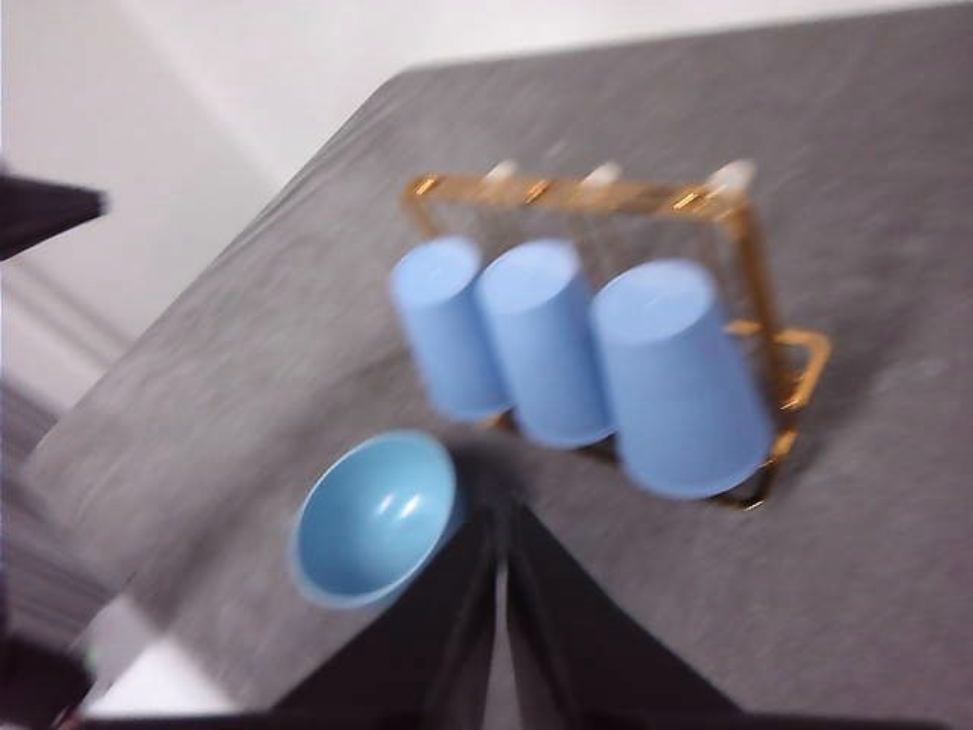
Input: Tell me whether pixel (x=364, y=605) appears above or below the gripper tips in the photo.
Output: Below.
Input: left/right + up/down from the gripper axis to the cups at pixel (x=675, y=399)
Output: Right 0.083 m, down 0.061 m.
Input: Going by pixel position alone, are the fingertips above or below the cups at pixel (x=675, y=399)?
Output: Below.
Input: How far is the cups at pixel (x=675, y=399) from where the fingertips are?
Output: Around 0.217 m.
